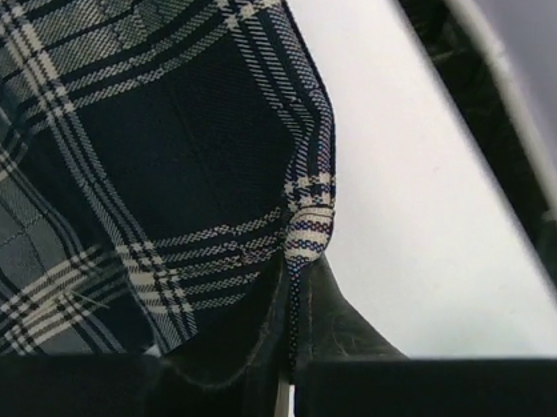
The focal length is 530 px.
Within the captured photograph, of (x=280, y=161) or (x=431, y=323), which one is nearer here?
(x=280, y=161)

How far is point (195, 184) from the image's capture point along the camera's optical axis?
17.3 cm

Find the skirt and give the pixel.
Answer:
(91,140)

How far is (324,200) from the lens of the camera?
0.147 meters

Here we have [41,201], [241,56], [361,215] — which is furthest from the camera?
[361,215]

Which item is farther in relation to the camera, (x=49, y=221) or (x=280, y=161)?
(x=49, y=221)

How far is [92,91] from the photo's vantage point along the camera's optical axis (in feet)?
0.588

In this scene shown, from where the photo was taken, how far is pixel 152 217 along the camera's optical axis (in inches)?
7.17

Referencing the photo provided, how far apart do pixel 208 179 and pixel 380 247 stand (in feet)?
0.640

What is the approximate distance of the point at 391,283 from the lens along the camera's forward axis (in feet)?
1.111

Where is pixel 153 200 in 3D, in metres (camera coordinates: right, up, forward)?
(-0.042, 0.003, 0.181)

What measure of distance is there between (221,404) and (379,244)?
0.997 ft

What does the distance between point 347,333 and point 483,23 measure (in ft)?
1.279

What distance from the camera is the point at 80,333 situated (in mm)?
253

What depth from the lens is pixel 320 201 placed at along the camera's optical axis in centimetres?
14.7

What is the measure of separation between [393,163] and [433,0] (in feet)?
0.510

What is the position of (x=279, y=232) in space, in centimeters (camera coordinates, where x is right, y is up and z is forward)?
(0.0, -0.7, 16.4)

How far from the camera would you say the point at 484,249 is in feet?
1.216
